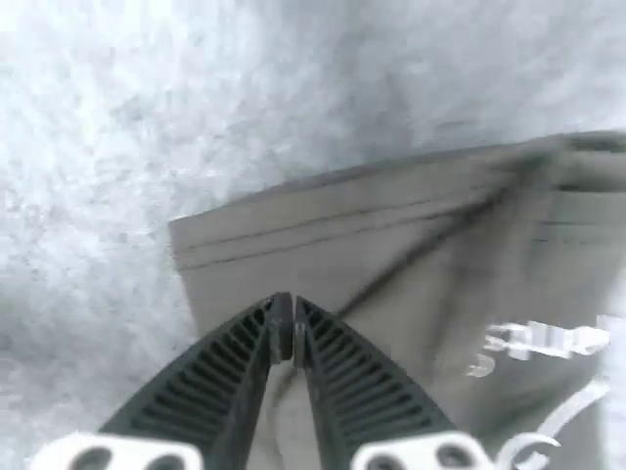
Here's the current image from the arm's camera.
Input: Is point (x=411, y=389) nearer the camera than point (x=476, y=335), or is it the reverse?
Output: point (x=411, y=389)
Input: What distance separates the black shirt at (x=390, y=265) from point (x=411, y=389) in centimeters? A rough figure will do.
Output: 8
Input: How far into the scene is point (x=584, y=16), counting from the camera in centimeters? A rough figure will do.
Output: 15
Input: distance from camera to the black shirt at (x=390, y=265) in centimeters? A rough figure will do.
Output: 16
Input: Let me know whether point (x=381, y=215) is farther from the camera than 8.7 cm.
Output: yes
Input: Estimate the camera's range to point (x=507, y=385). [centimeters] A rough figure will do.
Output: 18
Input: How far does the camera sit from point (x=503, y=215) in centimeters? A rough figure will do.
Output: 16
